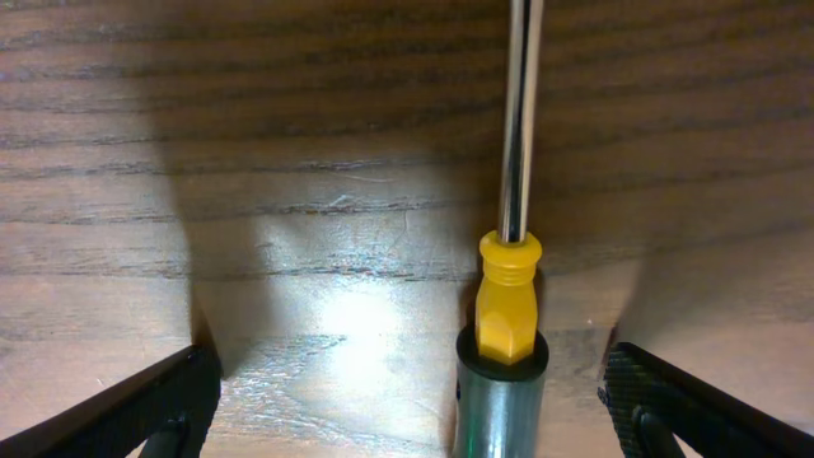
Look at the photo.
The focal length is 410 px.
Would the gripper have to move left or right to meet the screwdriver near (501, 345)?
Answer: Right.
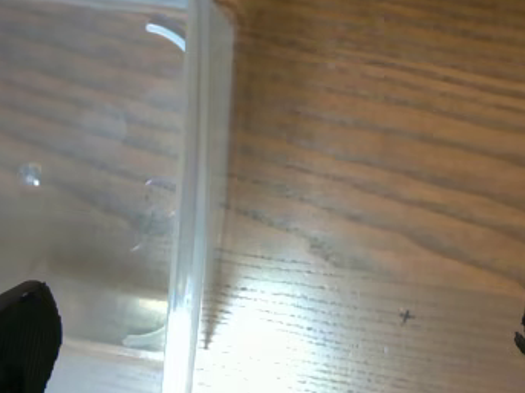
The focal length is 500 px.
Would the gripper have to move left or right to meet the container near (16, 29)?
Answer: Left.
